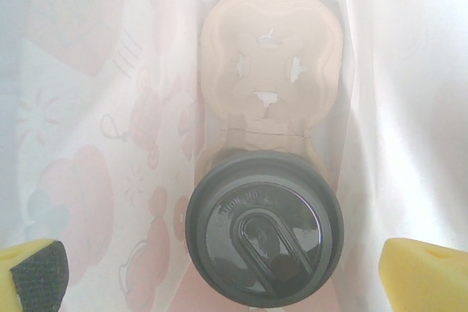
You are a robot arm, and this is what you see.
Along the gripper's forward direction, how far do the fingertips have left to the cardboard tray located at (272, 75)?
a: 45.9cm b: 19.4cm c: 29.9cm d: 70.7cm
b
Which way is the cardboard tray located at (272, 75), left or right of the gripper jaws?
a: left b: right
b
